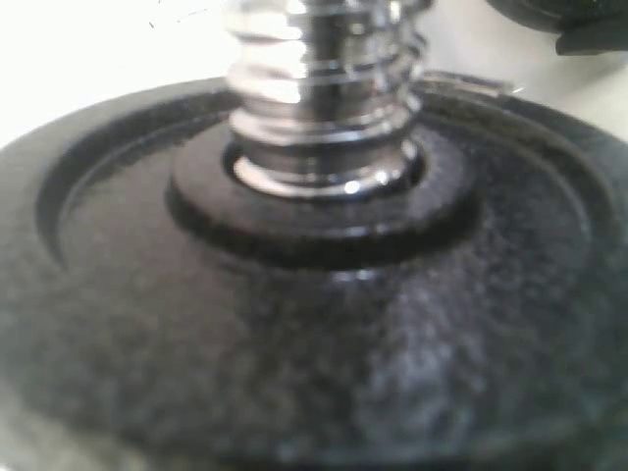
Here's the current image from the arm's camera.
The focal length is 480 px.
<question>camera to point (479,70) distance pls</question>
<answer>188mm.</answer>
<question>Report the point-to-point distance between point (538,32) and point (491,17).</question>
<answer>20mm.</answer>
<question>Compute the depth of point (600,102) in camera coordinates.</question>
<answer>191mm.</answer>
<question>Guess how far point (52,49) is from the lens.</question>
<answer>183mm.</answer>
